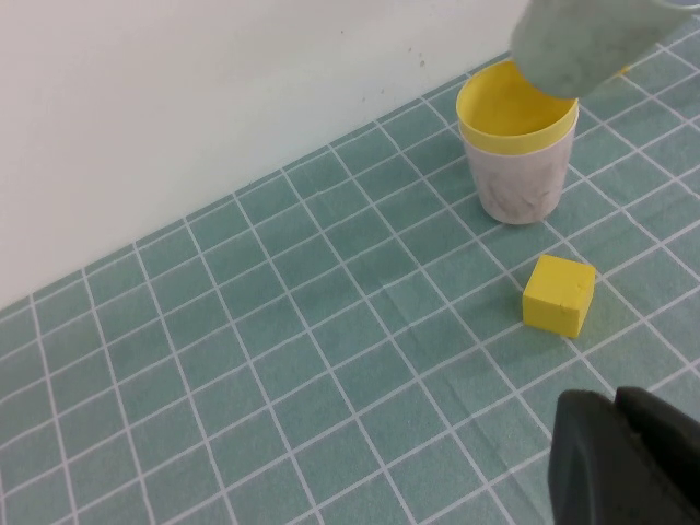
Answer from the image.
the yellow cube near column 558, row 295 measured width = 3.9 centimetres.
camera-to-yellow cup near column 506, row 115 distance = 49.2 centimetres.
